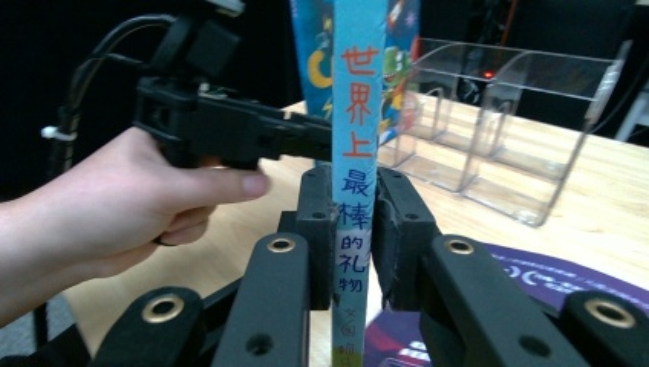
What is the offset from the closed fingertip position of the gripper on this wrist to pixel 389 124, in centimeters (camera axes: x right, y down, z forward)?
(8.0, -8.6, 34.0)

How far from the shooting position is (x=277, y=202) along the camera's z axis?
352 mm

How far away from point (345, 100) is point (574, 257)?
1.000 ft

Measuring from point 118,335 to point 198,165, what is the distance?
6.88 inches

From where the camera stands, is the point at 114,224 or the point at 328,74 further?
the point at 328,74

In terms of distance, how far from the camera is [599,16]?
128.7 cm

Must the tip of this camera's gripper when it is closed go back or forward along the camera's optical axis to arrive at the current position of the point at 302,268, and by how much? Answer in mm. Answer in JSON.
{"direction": "back", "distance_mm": 49}

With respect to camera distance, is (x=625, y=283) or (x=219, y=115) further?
(x=625, y=283)

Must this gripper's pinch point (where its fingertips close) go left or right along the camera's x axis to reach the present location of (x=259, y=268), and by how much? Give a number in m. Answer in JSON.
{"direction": "left", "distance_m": 0.021}

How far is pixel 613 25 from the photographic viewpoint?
1232mm

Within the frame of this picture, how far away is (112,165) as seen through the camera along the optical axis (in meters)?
0.187

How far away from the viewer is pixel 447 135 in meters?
0.473

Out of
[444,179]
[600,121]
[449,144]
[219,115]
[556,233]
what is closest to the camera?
[219,115]

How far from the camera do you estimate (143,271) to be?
0.905ft

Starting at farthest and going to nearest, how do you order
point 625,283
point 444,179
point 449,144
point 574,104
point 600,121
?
1. point 600,121
2. point 574,104
3. point 449,144
4. point 444,179
5. point 625,283

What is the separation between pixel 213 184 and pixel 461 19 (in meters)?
1.500

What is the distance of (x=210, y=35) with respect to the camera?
0.178 m

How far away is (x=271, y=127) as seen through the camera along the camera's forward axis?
18.9cm

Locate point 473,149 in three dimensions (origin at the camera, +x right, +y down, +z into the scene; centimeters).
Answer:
(14.4, -3.3, 31.9)

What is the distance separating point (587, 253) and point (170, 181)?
33.4 cm

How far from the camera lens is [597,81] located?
339mm

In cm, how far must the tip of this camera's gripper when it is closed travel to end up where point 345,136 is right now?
4.0

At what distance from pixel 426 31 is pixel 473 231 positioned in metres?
1.317

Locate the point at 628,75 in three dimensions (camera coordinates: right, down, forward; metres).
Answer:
(1.350, -0.477, 1.466)

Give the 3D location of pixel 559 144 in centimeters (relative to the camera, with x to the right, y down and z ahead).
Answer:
(32.3, -5.3, 45.2)

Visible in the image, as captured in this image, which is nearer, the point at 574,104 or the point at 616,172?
the point at 616,172

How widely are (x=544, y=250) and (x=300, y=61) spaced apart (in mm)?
276
